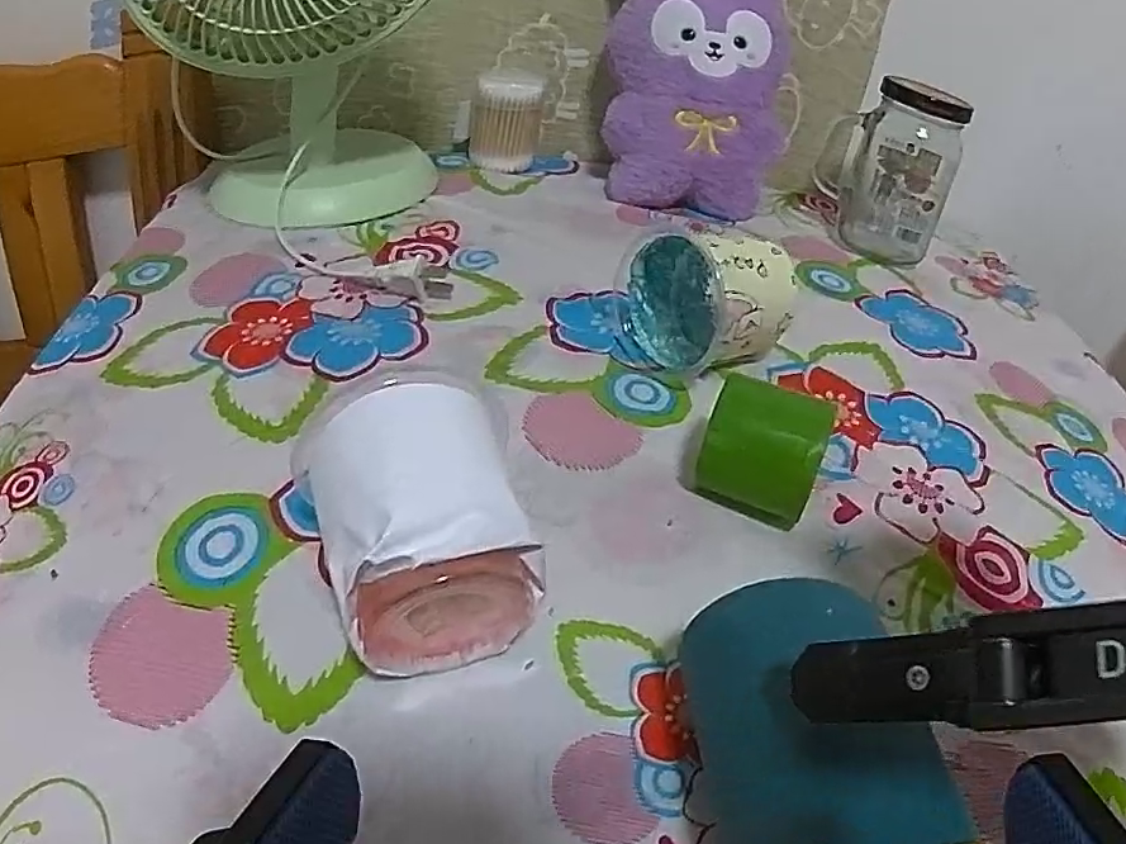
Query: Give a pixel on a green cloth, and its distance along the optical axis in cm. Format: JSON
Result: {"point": null, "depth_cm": null}
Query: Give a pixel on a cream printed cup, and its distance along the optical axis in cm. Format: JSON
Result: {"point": [713, 300], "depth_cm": 35.8}
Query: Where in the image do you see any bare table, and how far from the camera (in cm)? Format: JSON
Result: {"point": null, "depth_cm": null}
